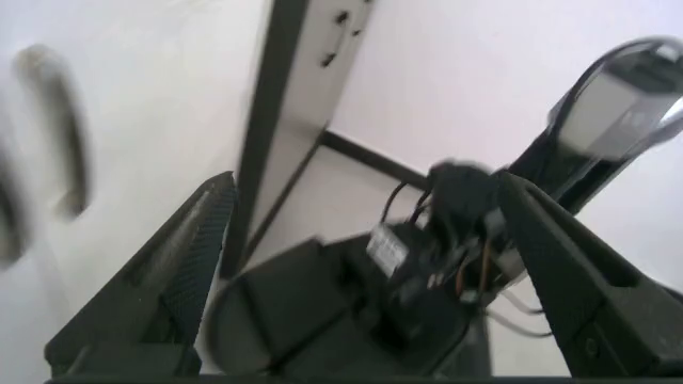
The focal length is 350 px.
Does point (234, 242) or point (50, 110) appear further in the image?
point (234, 242)

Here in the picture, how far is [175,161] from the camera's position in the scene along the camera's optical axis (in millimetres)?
282

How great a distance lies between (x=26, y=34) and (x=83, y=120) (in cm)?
4.5

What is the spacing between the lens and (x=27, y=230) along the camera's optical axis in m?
0.161

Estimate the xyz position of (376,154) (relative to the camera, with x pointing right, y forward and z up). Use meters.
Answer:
(0.137, 1.266, 0.150)

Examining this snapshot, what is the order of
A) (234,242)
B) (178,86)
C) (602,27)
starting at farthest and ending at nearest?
(602,27) > (234,242) > (178,86)

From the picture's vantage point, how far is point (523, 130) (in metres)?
1.088

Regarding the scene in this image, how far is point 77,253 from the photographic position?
0.196 metres

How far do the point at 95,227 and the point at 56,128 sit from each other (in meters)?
0.066

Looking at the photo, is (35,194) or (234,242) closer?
(35,194)

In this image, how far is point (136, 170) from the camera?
23.3cm

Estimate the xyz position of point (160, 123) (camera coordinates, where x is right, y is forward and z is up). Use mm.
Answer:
(-129, 250, 52)

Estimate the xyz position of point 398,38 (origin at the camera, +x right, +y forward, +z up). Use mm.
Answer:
(179, 1029, 467)

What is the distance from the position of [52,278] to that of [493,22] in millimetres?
1093

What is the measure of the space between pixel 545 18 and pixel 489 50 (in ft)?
0.498

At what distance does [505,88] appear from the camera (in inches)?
40.69

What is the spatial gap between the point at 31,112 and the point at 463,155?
118.0 cm

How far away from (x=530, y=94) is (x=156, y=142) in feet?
3.551

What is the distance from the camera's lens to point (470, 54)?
39.59 inches

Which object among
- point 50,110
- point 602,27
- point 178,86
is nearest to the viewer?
point 50,110

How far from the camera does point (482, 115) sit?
1.093 metres

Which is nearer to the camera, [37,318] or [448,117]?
[37,318]

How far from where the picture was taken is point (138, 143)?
230 millimetres
